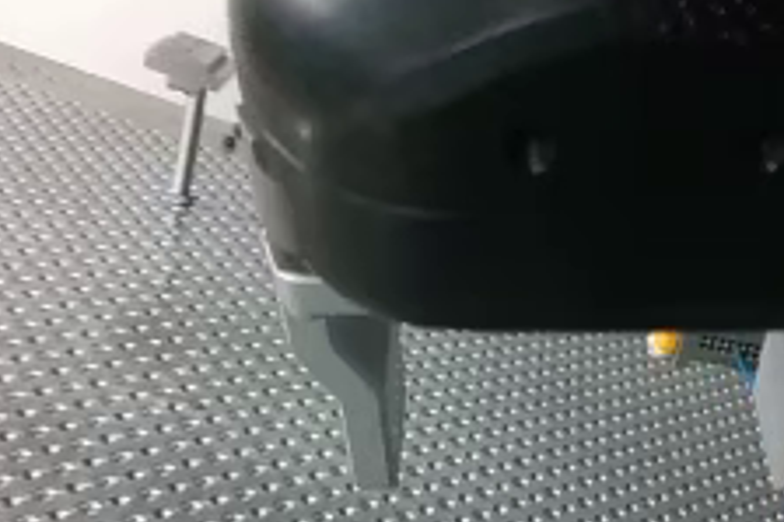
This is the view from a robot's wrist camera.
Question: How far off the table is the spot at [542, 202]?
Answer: 32.2 cm.

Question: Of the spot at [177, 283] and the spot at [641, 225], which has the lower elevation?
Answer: The spot at [177, 283].

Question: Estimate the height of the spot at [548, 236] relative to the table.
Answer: 31.9 cm.

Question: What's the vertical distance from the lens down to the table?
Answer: 35.3 cm.

